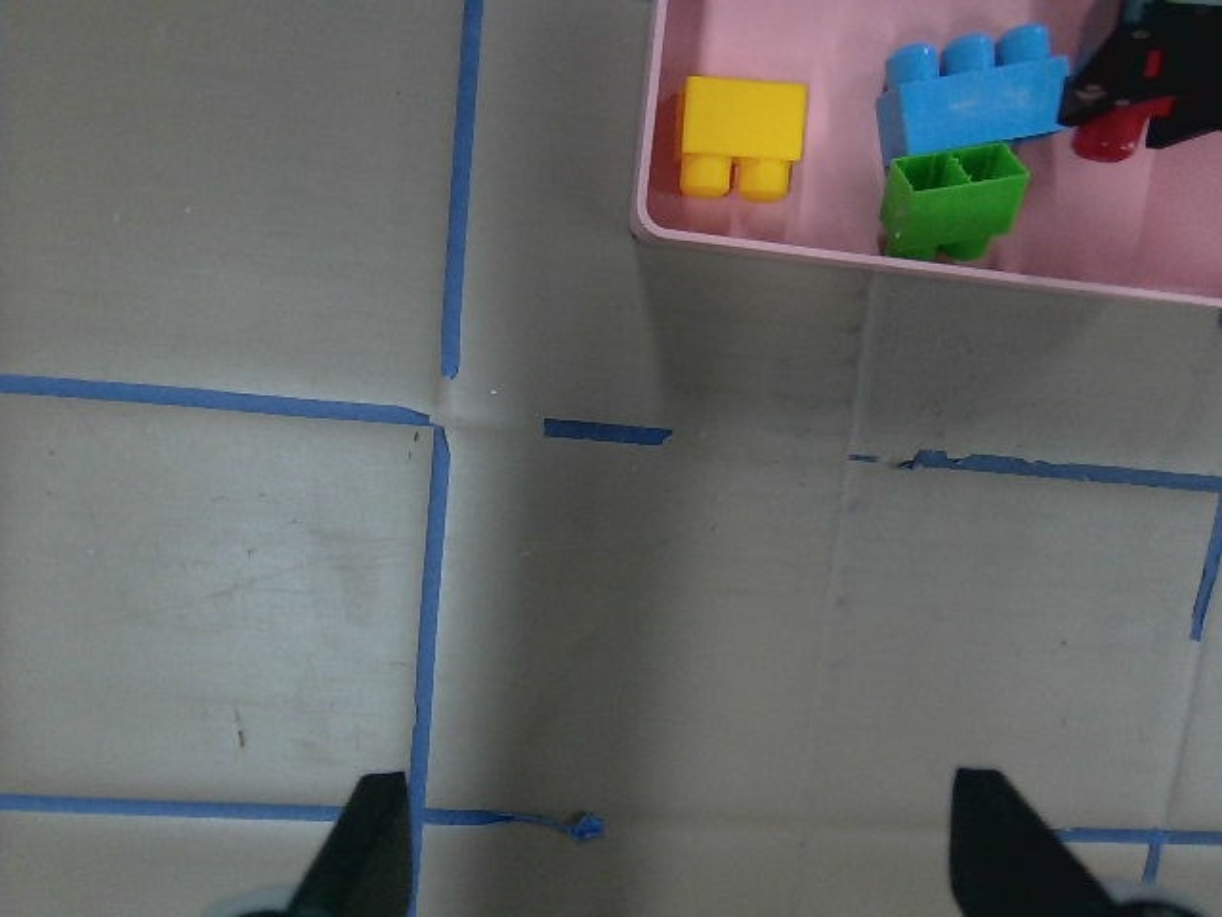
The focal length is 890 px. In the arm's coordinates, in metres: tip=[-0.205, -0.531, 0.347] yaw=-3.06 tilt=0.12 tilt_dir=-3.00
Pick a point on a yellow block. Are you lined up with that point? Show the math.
Yellow block: at (736, 123)
Spot straight below the gripper: (571, 498)
Offset right in the image: about 0.088 m
Offset up in the image: about 0.198 m
Image right, in the arm's axes = (cos(yaw), sin(yaw)) = (cos(-3.06), sin(-3.06)) = (-0.997, -0.082)
Image up, in the arm's axes = (-sin(yaw), cos(yaw)) = (0.082, -0.997)
Move = offset right * image right + offset up * image up = 0.088 * (-0.997, -0.082) + 0.198 * (0.082, -0.997) = (-0.071, -0.205) m
New position = tip + move = (-0.205, -0.531) + (-0.071, -0.205) = (-0.276, -0.736) m
Distance to move = sqrt((-0.071)^2 + (-0.205)^2) = 0.217 m
Lined up (within 0.02 m)? 0.217 >= 0.02, so no
